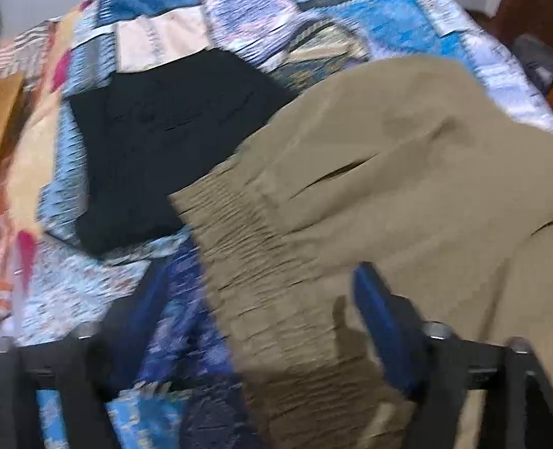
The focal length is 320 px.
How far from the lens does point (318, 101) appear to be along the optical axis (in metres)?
0.23

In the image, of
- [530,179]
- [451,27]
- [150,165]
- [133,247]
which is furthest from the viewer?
[451,27]

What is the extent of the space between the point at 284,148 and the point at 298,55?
21.2 centimetres

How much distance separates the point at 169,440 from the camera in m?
0.17

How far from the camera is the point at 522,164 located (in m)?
0.20

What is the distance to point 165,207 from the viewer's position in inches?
11.06

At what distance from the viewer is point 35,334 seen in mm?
215

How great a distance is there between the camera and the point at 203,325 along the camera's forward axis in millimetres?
198

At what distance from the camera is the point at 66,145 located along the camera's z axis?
314mm

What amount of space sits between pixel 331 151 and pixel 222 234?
89 mm

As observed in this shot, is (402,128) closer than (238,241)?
No

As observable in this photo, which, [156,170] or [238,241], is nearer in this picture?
[238,241]

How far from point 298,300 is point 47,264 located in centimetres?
24.1

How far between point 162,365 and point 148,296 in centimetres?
13.4

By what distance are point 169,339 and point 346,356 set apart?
128mm

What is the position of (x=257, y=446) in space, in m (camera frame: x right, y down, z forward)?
(-0.008, 0.117, 0.134)

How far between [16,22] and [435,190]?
1.67 m

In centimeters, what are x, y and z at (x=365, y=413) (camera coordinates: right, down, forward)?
(4.0, 8.5, 11.7)

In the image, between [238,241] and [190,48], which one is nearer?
[238,241]

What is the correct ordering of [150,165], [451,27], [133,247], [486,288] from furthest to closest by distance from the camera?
1. [451,27]
2. [150,165]
3. [133,247]
4. [486,288]

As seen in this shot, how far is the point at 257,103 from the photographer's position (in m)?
0.33

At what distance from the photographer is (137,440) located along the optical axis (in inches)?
6.85

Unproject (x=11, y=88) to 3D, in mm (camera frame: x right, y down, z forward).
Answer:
(-504, -241, 393)
